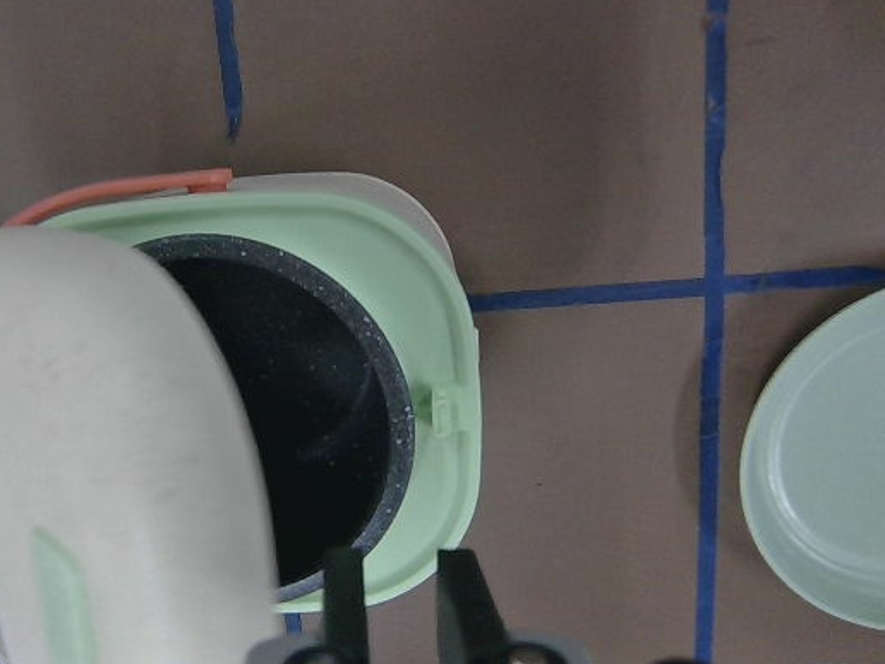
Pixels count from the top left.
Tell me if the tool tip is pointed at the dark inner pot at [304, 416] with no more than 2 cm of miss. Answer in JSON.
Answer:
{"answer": false}
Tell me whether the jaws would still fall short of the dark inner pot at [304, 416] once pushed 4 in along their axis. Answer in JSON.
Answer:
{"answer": true}
